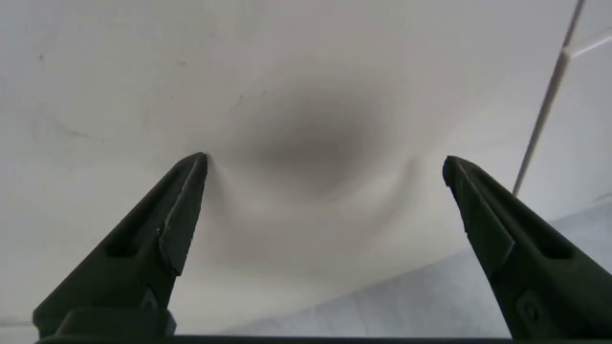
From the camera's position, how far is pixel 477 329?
560 mm

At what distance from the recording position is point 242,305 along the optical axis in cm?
36.6

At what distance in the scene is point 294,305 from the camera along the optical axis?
16.73 inches

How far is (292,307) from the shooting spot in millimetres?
432

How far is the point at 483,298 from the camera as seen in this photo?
0.56 metres

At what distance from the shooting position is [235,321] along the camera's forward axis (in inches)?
16.86

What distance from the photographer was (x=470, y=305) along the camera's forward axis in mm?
568

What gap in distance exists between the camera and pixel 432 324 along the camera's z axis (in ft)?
1.94
